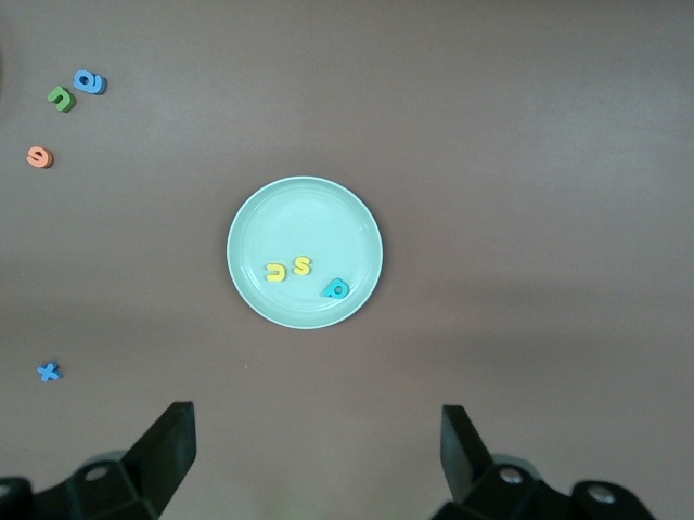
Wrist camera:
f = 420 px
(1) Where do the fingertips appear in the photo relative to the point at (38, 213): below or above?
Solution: Below
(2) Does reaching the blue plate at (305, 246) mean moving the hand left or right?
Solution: Left
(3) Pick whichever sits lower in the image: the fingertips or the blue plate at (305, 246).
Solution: The fingertips
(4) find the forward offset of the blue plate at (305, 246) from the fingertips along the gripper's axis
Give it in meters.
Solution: 0.398 m
